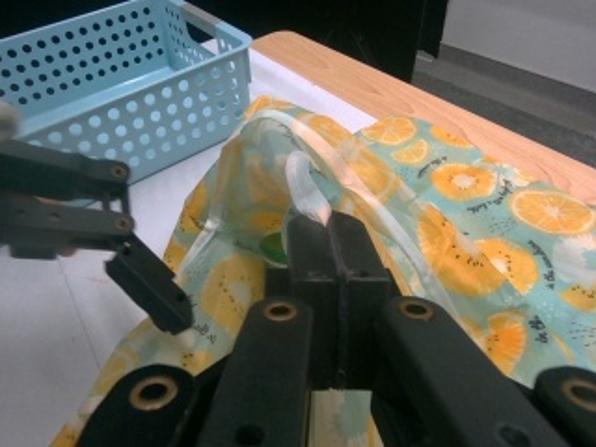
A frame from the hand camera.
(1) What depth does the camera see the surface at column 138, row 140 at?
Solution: Around 32.5 cm.
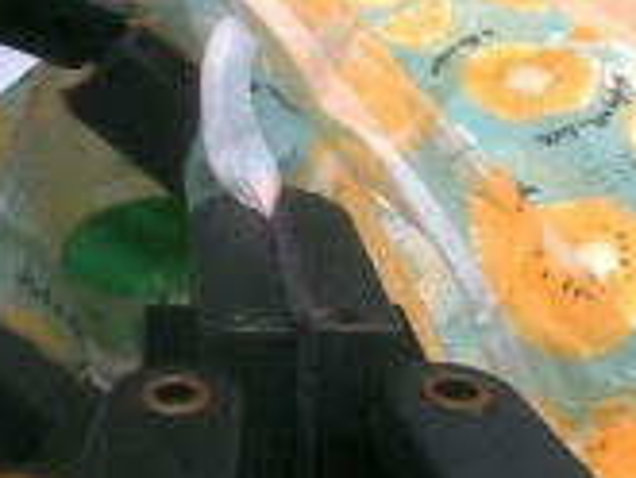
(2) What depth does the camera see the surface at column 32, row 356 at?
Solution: Around 9.9 cm.
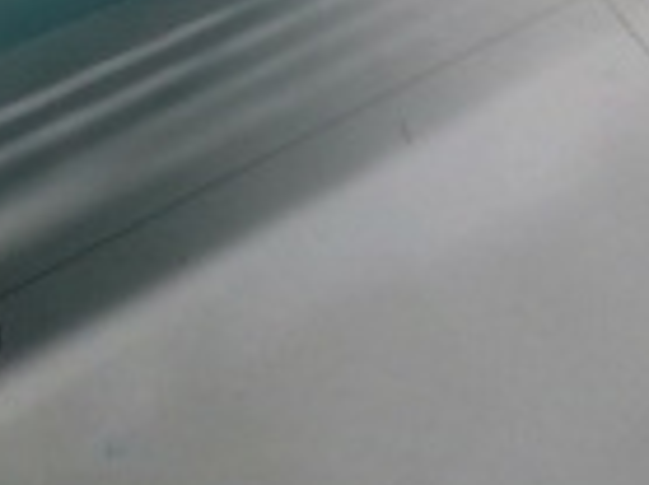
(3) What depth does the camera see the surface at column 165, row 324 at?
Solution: Around 13.4 cm.
